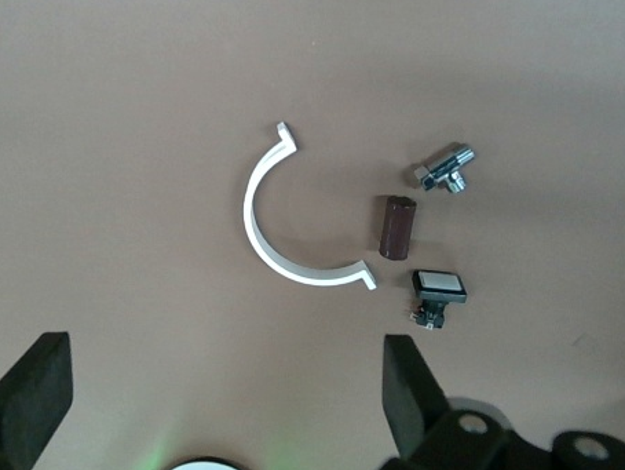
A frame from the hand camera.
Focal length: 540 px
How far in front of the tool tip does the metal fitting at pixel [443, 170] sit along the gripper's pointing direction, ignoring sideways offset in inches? 14.3 in
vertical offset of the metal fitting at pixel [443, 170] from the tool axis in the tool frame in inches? up 0.9 in
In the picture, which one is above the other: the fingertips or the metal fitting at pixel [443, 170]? the metal fitting at pixel [443, 170]
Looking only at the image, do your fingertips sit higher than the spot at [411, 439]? yes
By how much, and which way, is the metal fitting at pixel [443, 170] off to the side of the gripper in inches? right 7.5 in
